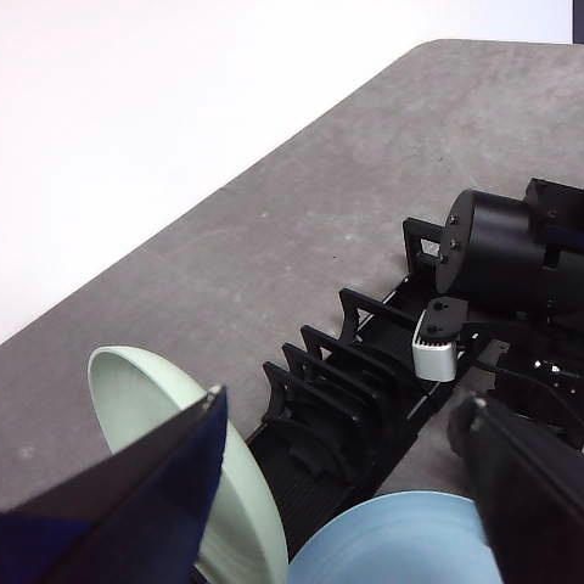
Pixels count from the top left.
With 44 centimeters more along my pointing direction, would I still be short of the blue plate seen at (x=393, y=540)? No
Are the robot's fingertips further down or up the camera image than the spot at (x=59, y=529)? Up
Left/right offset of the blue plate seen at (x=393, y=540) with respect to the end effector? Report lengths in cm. Right by 3.6 centimeters
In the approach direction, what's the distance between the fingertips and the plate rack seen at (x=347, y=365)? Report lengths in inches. Around 10.9 inches
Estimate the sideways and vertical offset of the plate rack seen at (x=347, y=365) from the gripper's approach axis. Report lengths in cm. Right by 0.4 centimeters and down by 13.7 centimeters
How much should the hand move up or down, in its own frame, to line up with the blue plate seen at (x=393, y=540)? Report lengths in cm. Down by 23.0 centimeters
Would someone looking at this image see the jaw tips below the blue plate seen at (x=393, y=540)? No
